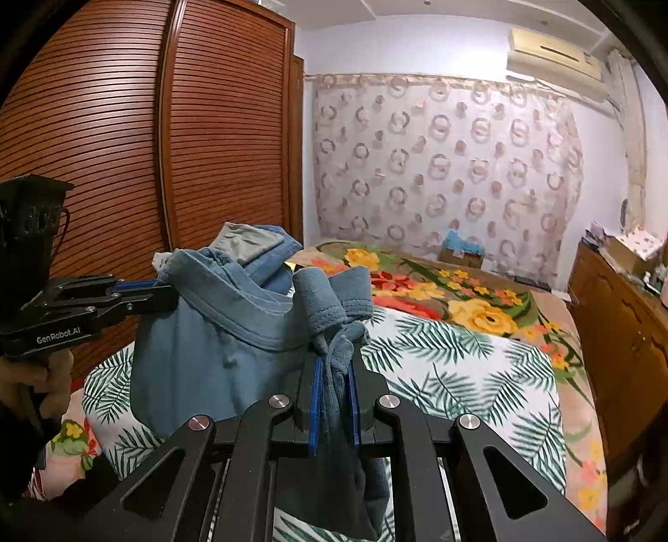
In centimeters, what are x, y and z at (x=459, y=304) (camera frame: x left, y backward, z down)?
(-51.3, -99.7, 13.1)

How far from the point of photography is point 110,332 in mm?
599

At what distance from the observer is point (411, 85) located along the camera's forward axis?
157.1 centimetres

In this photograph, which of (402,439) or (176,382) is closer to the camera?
(402,439)

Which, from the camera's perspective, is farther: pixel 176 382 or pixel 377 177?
pixel 377 177

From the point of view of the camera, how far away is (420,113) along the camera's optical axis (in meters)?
1.637

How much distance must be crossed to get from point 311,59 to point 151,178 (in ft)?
6.614

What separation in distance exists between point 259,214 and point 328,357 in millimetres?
1150

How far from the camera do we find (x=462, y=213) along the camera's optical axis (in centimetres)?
175.3

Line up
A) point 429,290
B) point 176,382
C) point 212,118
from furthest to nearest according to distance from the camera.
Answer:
point 429,290 → point 212,118 → point 176,382

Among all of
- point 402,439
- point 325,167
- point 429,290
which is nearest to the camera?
point 402,439

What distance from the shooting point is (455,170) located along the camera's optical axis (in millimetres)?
1674

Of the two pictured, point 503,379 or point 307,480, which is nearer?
point 307,480

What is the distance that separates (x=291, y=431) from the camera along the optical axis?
6.6 centimetres

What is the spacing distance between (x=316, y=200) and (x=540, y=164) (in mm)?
1886

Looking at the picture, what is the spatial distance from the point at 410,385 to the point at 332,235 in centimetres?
209.5

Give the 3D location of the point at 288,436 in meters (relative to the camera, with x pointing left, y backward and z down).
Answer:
(0.013, -0.064, 0.046)

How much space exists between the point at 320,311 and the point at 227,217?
1009 millimetres

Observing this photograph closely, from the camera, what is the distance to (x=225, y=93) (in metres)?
0.802

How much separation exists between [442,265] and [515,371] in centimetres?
111.0

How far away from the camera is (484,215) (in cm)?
167.7

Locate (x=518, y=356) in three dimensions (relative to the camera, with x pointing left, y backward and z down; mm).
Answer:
(-291, -328, 130)

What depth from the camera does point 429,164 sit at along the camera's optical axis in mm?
1750
